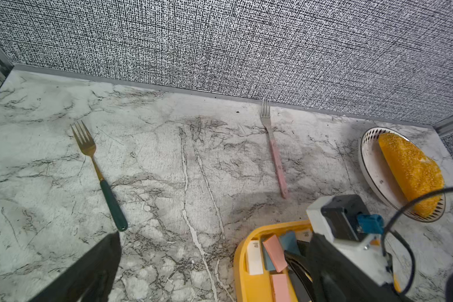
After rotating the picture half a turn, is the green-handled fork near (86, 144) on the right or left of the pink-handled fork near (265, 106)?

right

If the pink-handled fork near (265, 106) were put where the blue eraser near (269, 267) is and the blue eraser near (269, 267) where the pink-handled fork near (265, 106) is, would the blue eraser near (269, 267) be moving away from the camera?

yes

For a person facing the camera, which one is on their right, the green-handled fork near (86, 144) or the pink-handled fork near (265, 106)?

the green-handled fork

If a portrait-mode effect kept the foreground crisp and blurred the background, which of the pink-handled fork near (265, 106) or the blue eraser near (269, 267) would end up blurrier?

the pink-handled fork

